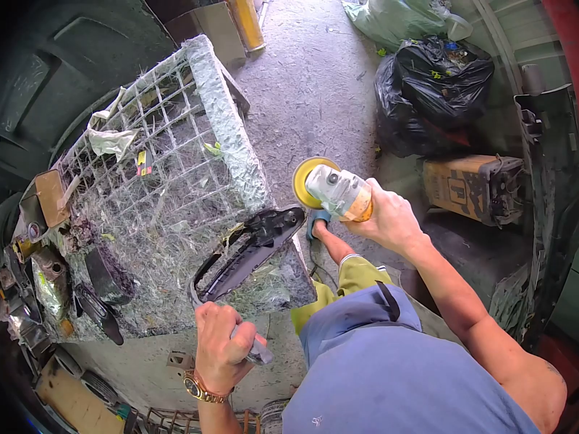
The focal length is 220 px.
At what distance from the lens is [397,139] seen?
1107 mm

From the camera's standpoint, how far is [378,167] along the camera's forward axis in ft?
4.108

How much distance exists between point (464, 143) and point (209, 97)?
50.36 inches

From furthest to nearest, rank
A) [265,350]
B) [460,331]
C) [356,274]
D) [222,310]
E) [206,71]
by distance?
[356,274], [206,71], [460,331], [222,310], [265,350]

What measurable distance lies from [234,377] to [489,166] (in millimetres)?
1154

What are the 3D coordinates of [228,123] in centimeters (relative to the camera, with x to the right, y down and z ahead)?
(-11.0, -16.4, 35.7)

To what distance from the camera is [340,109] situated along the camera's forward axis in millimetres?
1157

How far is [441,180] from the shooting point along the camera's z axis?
1047 millimetres

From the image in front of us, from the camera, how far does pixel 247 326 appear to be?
20.2cm

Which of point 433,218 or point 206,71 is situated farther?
point 433,218

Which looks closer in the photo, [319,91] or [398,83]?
[398,83]

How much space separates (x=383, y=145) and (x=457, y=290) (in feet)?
3.726

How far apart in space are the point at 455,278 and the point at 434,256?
5.7cm

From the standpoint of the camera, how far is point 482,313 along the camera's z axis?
0.773 feet

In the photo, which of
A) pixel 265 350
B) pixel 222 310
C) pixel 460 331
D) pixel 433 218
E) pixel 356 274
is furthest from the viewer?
pixel 433 218

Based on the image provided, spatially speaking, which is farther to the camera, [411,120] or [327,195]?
[411,120]

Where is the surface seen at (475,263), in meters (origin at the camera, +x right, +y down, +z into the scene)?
(0.888, 0.231, 0.774)

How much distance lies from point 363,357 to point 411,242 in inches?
7.76

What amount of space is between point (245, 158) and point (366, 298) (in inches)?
17.79

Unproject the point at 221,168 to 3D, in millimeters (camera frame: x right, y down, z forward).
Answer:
(-126, -88, 386)

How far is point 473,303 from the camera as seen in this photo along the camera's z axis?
247mm

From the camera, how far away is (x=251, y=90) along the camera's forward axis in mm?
1088

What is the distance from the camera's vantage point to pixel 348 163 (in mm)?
1242
